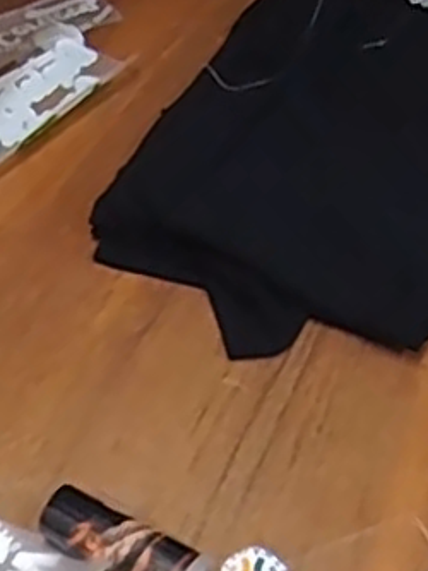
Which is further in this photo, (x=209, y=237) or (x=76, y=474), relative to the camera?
(x=209, y=237)

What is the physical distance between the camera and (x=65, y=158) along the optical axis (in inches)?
44.73

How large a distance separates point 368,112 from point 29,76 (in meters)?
0.425

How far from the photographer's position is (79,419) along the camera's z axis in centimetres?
92.4

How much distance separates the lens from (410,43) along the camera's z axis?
1.303m

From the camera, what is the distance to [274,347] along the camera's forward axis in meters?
1.003

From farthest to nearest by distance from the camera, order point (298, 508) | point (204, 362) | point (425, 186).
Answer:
1. point (425, 186)
2. point (204, 362)
3. point (298, 508)

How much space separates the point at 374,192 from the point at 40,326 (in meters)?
0.414

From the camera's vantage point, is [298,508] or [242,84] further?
[242,84]

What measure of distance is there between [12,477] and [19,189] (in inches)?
14.05

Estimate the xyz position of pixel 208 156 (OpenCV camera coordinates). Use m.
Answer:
(-0.006, -0.137, 1.062)

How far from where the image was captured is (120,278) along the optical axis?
1044mm

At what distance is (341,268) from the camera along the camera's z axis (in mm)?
1067

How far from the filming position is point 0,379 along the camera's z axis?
0.956m

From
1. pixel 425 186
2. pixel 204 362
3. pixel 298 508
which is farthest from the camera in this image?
pixel 425 186

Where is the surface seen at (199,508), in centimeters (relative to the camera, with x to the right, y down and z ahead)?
(-1.1, 19.0, 87.6)

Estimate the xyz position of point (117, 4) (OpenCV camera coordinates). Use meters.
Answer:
(-0.139, -0.404, 1.432)

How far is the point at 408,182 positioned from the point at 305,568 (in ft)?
1.671

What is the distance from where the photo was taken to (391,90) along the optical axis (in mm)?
1252

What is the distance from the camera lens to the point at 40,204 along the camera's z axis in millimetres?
1100

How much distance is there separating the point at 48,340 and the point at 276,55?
47.5cm

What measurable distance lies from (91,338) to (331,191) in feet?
1.053

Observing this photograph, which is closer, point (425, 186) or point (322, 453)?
point (322, 453)
